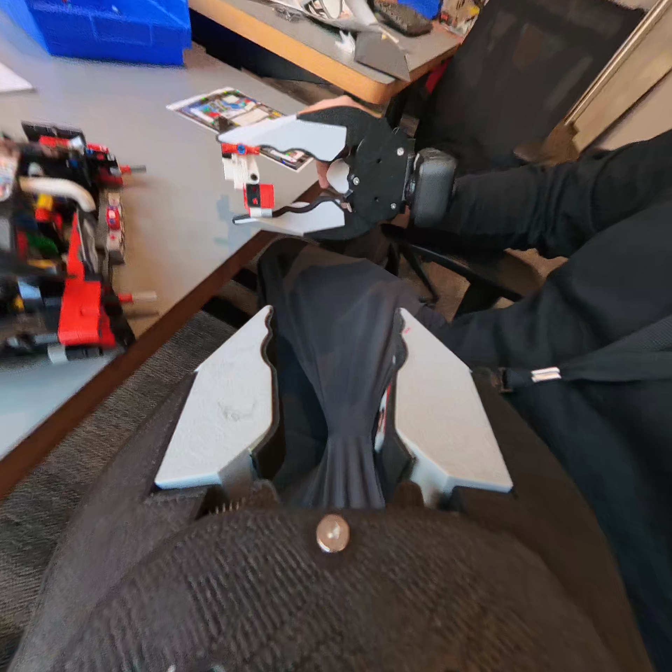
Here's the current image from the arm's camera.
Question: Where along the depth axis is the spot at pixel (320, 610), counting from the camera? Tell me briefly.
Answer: 41 millimetres from the camera.

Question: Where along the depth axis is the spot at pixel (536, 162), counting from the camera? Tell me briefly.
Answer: 760 millimetres from the camera.

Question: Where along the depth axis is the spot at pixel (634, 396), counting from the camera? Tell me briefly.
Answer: 188 millimetres from the camera.

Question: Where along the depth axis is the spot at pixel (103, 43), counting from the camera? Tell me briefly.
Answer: 396 millimetres from the camera.

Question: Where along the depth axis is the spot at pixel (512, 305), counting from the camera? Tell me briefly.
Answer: 307 millimetres from the camera.

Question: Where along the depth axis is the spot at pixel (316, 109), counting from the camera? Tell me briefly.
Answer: 234 millimetres from the camera.

